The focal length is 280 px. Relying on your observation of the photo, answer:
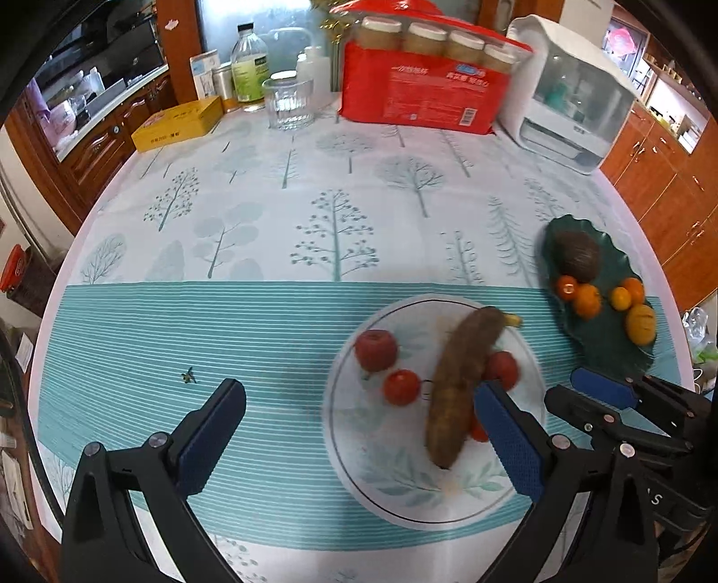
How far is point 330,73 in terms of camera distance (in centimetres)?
36.4

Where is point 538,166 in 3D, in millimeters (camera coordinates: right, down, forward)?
(339, -258, 388)

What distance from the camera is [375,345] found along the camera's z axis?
19.5 cm

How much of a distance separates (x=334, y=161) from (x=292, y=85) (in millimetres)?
159

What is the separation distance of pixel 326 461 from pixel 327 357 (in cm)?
8.2

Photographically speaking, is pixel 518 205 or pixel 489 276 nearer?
pixel 489 276

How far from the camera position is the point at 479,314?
210mm

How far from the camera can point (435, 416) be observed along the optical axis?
177mm

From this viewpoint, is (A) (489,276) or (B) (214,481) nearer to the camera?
(B) (214,481)

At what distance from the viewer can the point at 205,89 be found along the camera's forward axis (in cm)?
38.4

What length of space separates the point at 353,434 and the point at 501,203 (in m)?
0.33

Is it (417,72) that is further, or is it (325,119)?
(325,119)

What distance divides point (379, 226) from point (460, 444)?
219 mm

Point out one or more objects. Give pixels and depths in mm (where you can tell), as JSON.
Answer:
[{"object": "yellow box", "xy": [177, 123], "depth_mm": 343}, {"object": "banana", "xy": [462, 381], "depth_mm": 179}, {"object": "white appliance", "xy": [579, 90]}, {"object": "glass", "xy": [290, 101]}]

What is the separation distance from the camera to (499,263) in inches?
10.64

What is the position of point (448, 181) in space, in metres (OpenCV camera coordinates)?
(0.122, -0.163, 0.329)

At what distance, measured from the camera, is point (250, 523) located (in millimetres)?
149

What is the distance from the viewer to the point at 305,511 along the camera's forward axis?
159mm
